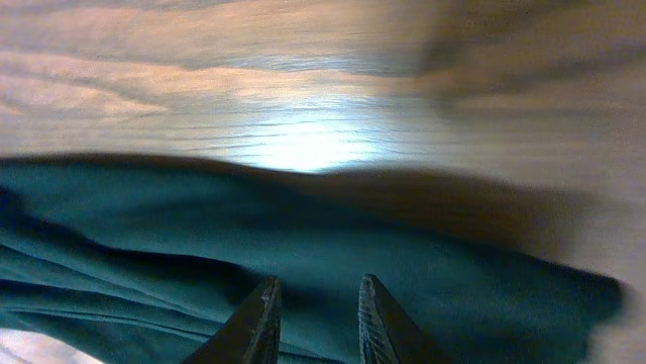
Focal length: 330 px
(1) What's the left-right separation from the fingertips to the fabric seen at (142, 246) in cm?
Solution: left 10.5 cm
(2) Forward distance along the tool axis, fingertips to the fabric seen at (142, 246) in cm?
Solution: about 8.6 cm
